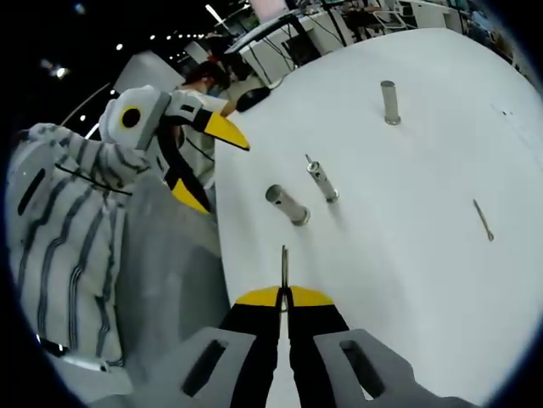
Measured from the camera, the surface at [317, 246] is 198 mm away.
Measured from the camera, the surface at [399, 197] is 168 mm away.
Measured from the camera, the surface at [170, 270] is 235 mm away.
